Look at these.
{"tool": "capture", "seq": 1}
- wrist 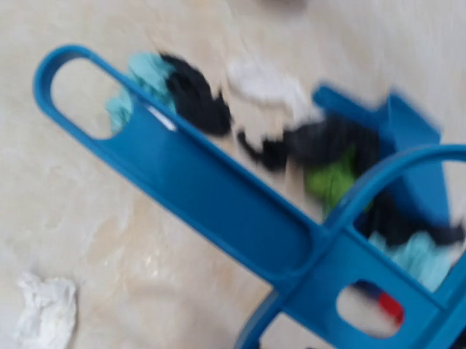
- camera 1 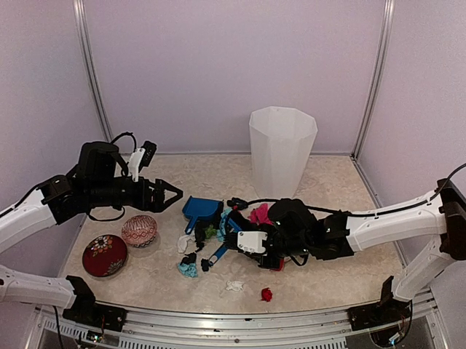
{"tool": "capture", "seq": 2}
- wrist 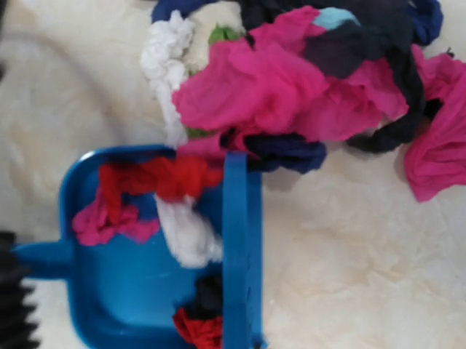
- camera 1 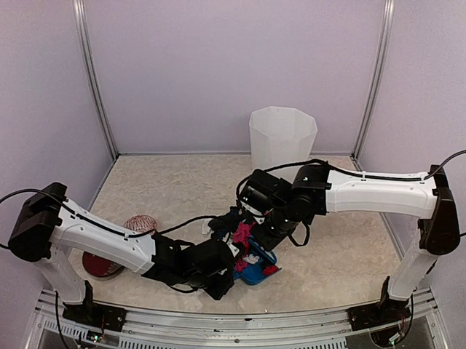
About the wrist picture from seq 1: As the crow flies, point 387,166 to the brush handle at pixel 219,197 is 1.6in.
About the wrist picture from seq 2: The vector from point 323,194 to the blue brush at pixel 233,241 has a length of 3.5in.
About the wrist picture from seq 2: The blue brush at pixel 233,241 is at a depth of 6.0in.
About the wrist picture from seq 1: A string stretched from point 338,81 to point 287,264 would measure 10.8in.
